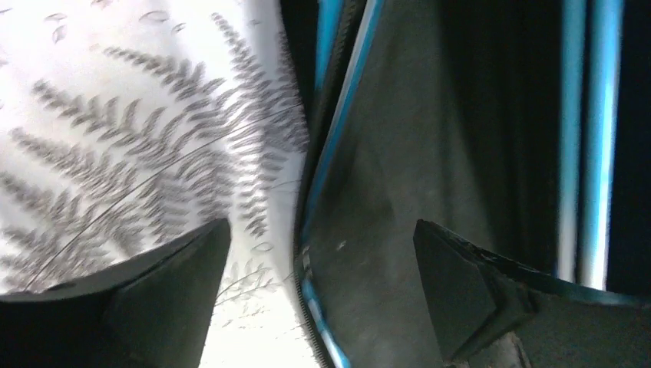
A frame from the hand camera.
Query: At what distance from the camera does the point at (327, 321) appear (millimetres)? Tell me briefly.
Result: Depth: 174 millimetres.
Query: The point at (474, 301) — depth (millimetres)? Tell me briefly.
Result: 91 millimetres from the camera.
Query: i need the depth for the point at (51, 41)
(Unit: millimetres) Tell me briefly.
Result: Roughly 123 millimetres from the viewpoint.
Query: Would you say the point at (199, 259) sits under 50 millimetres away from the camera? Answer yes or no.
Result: No
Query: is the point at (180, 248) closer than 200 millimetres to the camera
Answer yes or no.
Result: Yes
